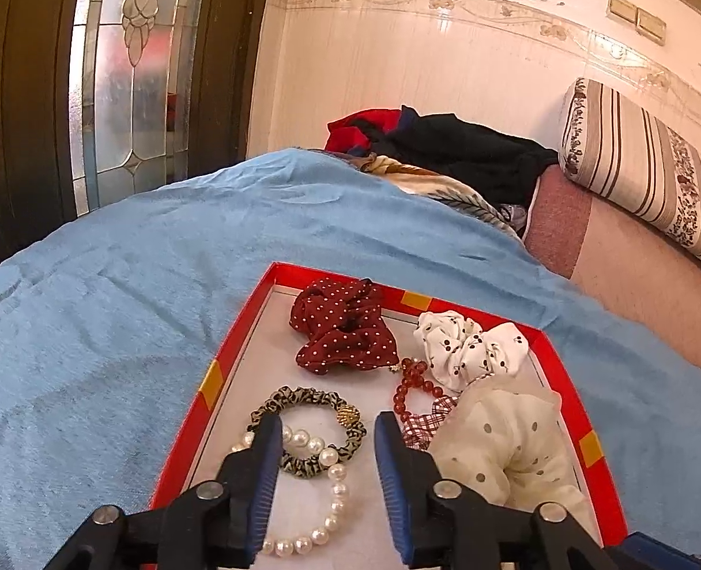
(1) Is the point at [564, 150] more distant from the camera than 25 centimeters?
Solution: yes
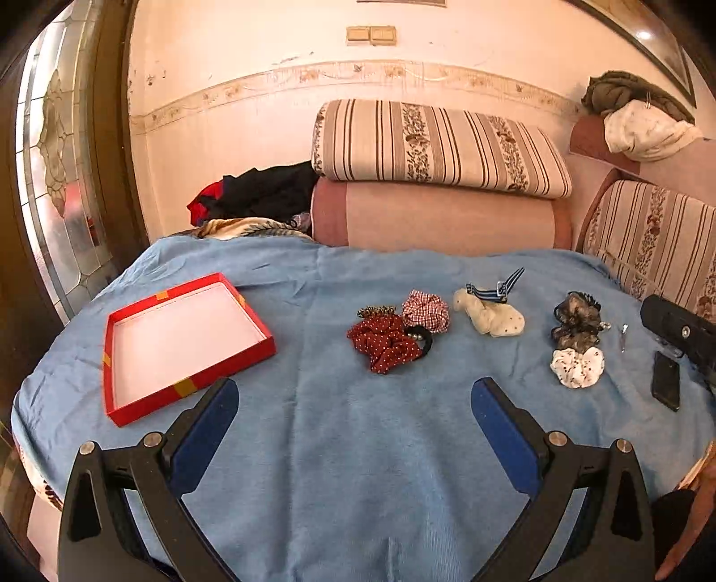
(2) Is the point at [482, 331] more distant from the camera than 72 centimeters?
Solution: no
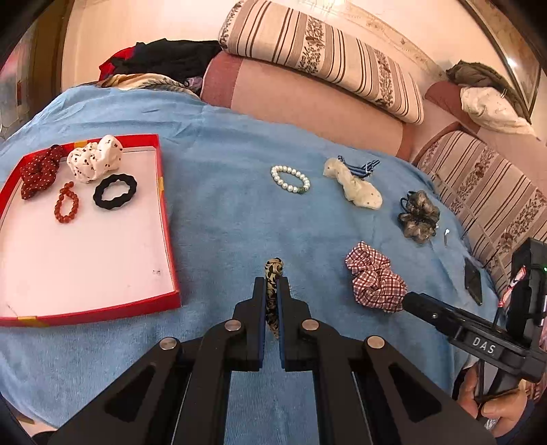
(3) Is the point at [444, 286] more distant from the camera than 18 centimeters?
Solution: yes
